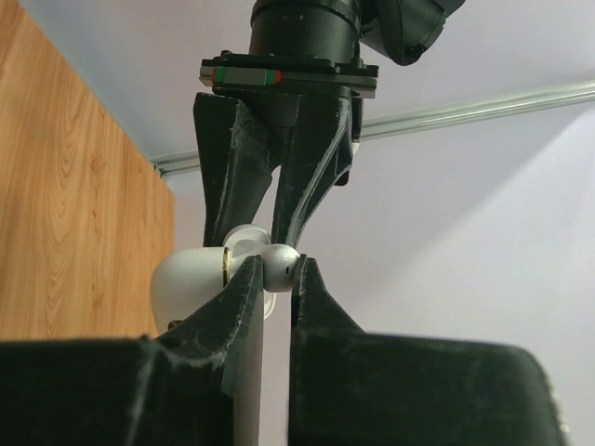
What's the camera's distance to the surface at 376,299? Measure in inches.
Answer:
27.5 inches
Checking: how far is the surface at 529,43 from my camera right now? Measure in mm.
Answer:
678 millimeters
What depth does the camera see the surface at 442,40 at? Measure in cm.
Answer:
65.3 centimeters
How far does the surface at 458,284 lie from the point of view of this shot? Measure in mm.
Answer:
692 millimeters
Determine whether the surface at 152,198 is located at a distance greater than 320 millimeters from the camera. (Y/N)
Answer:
Y
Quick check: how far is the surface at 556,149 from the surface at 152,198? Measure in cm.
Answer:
77.2 centimeters
